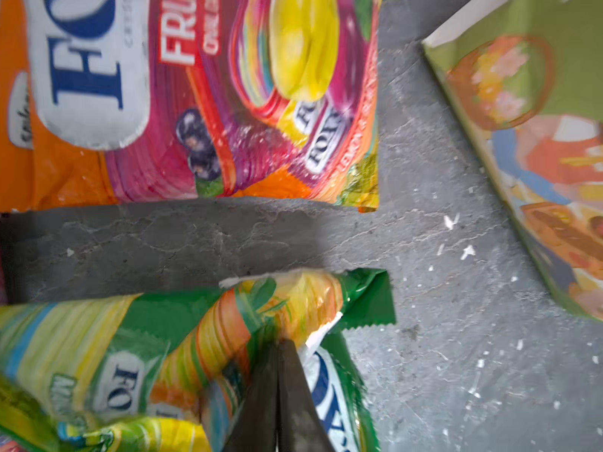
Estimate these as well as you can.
Between the surface at (x=419, y=71) and the surface at (x=139, y=260), the greater distance from the camera belongs to the surface at (x=419, y=71).
The surface at (x=508, y=266) and the surface at (x=139, y=260) sit about 23.0 cm from each other.
Given the surface at (x=468, y=399) and the surface at (x=555, y=244), the farther one from the lens is the surface at (x=468, y=399).
The surface at (x=8, y=110) sits 7.3 cm from the camera.
The surface at (x=508, y=266) appears at a camera distance of 18.9 cm.
